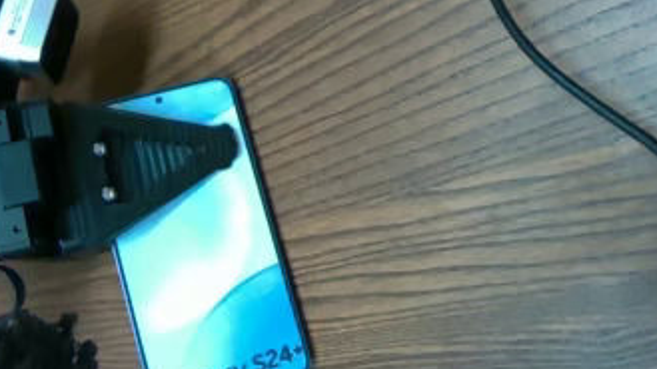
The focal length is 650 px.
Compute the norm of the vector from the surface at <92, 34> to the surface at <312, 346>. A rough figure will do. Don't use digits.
twenty-three centimetres
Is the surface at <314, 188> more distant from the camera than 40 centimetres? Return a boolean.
false
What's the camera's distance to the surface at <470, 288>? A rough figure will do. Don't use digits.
twenty-nine centimetres
